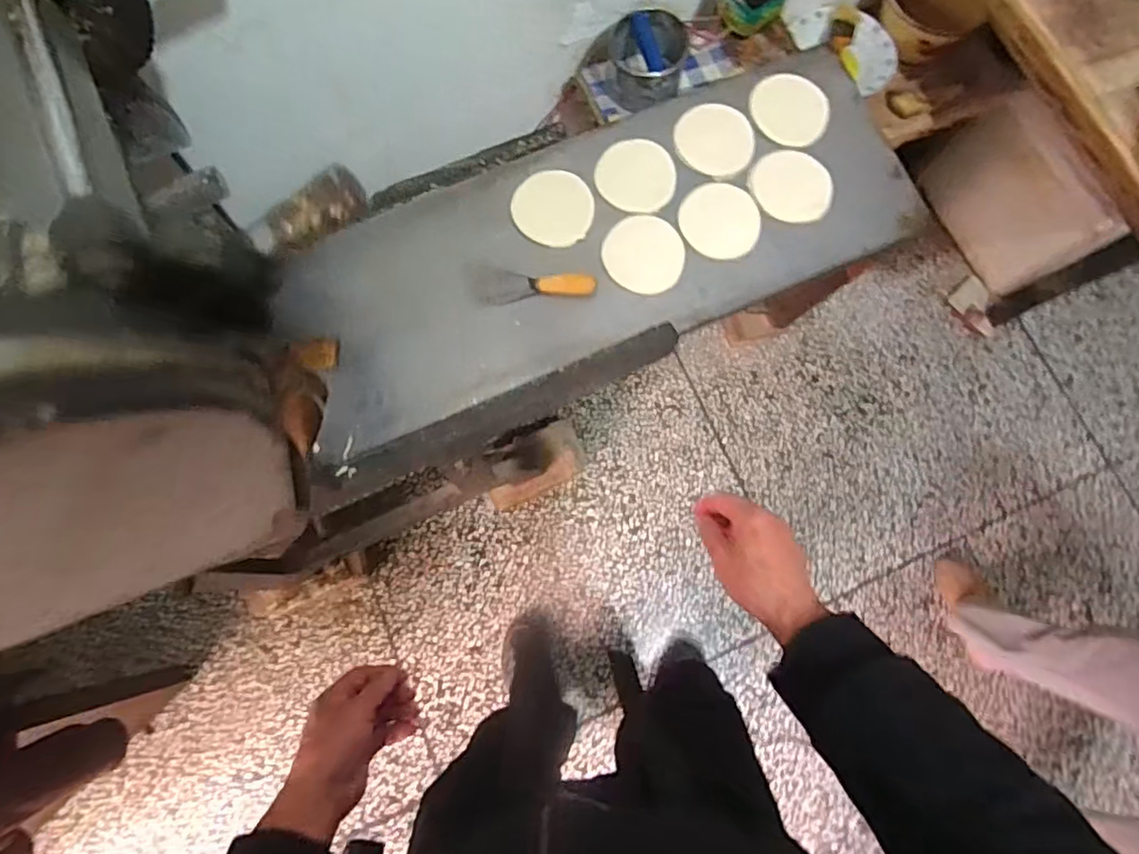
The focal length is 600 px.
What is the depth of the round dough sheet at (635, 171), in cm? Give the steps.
Edge pixels: (593, 176), (676, 176)
Real size ≈ 12.3 cm
Size in the image = 676 − 593 = 83 px
Distance = focal length × real size ÷ size in the image = 600 × 12.3 ÷ 83 = 88.9 cm
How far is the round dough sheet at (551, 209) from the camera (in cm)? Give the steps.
Edge pixels: (509, 209), (594, 209)
Real size ≈ 12.6 cm
Size in the image = 594 − 509 = 85 px
Distance = focal length × real size ÷ size in the image = 600 × 12.6 ÷ 85 = 88.9 cm
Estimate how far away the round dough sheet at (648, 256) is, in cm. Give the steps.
Edge pixels: (600, 255), (686, 255)
Real size ≈ 12.5 cm
Size in the image = 686 − 600 = 86 px
Distance = focal length × real size ÷ size in the image = 600 × 12.5 ÷ 86 = 87.2 cm
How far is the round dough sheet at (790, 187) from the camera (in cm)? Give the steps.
Edge pixels: (748, 186), (833, 186)
Real size ≈ 12.8 cm
Size in the image = 833 − 748 = 85 px
Distance = focal length × real size ÷ size in the image = 600 × 12.8 ÷ 85 = 90.4 cm
